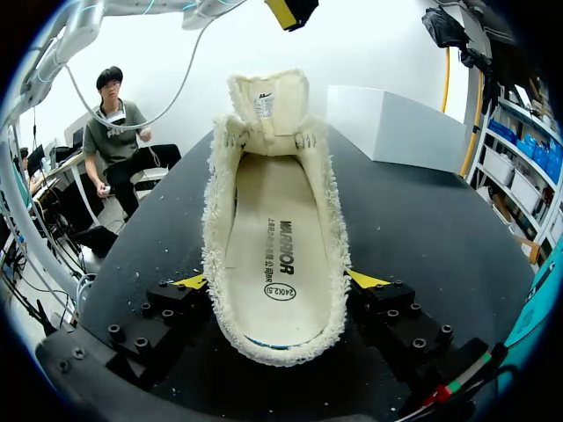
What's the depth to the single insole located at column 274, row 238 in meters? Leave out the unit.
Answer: 0.122
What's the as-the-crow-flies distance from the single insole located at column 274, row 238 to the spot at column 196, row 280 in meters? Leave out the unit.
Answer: 0.057
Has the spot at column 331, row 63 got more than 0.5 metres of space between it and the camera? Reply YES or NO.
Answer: YES
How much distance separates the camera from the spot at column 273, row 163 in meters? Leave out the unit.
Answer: 0.168
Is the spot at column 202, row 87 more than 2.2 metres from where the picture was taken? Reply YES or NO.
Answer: NO
